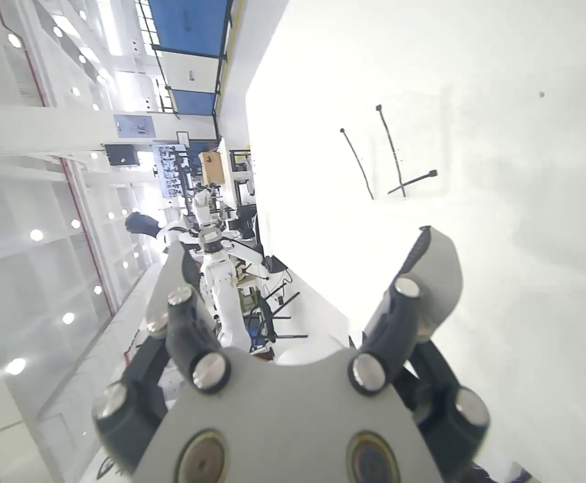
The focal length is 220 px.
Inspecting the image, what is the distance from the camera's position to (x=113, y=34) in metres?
3.930

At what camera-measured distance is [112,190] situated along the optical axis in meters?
4.911

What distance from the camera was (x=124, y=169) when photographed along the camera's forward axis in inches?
189.55

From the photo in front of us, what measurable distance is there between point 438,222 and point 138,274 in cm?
729.5

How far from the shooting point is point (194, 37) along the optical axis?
2853mm

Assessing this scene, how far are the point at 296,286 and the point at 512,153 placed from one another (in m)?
2.600

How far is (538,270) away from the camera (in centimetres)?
15.3

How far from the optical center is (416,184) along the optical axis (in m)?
0.227

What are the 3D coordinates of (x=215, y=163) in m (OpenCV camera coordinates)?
(-0.756, -0.618, 1.936)

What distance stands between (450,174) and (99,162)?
21.305 feet

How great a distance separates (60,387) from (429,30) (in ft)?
18.260

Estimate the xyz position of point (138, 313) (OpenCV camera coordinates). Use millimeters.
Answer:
(-3975, 2098, 5086)

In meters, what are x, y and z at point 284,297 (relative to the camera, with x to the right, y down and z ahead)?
(-0.171, 1.020, 3.114)

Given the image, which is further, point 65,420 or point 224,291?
point 65,420

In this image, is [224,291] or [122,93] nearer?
[224,291]

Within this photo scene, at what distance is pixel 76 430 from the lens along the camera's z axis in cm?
308.5

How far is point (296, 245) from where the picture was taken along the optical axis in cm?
55.7

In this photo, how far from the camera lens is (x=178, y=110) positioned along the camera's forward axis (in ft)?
15.337

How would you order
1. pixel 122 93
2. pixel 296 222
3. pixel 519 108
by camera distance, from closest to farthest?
1. pixel 519 108
2. pixel 296 222
3. pixel 122 93

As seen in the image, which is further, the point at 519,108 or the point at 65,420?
the point at 65,420

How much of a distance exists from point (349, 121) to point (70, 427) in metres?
5.484

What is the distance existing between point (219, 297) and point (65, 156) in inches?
221.58

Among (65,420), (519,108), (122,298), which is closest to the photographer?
(519,108)
